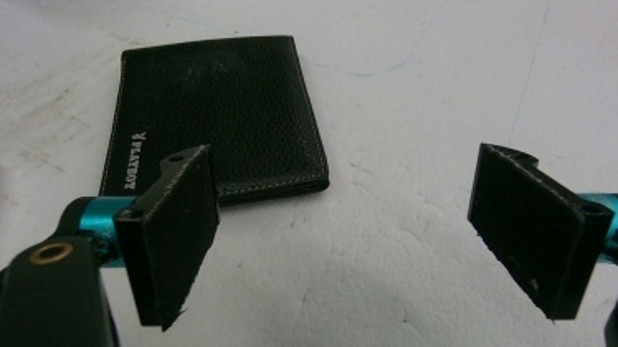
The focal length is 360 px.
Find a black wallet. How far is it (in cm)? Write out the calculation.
Position in the image: (212, 91)
Edge pixels: (112, 132), (313, 113)
Size in the image = sqrt((313 - 112)^2 + (132 - 113)^2) = 202 px
Actual size ≈ 9.3 cm
Distance from the camera = focal length * actual size / size in the image = 360 * 9.3 / 202 = 16.6 cm
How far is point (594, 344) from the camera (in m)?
0.124
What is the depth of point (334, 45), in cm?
23.0
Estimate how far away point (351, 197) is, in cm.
16.2
